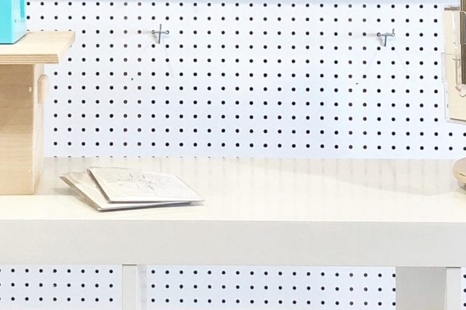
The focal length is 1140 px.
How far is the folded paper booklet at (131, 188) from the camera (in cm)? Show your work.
Edges: (61, 179), (202, 202)
Physical span: about 18.8 cm
Span in the image = sqrt((202 - 61)^2 + (202 - 179)^2) = 143 px
Distance from the camera = focal length * physical span / span in the image = 1140 * 18.8 / 143 = 149.9 cm
